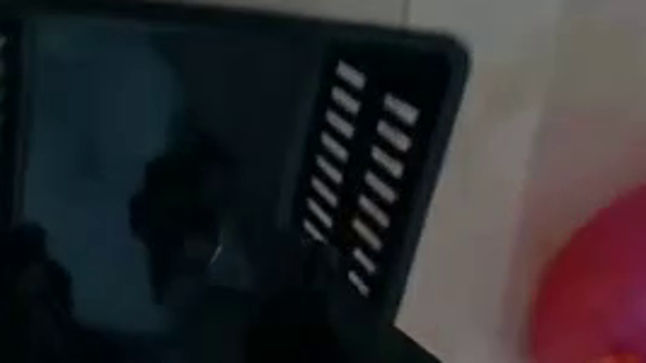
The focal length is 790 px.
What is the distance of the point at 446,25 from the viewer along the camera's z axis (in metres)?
0.23

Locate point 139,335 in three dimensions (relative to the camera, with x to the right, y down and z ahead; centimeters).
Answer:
(-5.8, 4.9, 24.5)

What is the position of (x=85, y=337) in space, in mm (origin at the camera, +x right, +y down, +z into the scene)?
(-74, 49, 238)

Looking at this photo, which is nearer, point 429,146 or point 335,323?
point 335,323

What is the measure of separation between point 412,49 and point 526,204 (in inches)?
4.50

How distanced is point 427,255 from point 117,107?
116 mm

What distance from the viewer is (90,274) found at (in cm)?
22.9

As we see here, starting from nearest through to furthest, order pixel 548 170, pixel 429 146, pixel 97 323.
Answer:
pixel 429 146 < pixel 97 323 < pixel 548 170

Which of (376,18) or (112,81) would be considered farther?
(376,18)

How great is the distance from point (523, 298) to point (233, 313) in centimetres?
21.1

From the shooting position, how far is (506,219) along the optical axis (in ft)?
0.89

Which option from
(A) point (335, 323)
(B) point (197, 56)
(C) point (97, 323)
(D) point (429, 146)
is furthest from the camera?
(C) point (97, 323)

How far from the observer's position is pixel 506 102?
0.25m

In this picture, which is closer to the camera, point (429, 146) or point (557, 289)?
point (429, 146)

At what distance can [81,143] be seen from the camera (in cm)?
21.1

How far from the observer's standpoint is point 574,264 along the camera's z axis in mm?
281

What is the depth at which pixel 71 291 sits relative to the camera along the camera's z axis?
23.0 centimetres

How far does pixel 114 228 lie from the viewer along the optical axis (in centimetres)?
22.6

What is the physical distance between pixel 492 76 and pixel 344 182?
0.06 meters

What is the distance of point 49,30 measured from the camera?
0.641 ft

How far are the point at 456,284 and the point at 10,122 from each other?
0.517 feet

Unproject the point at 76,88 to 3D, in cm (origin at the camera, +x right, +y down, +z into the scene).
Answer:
(-6.6, -2.5, 20.4)

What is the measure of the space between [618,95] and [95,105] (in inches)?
6.37
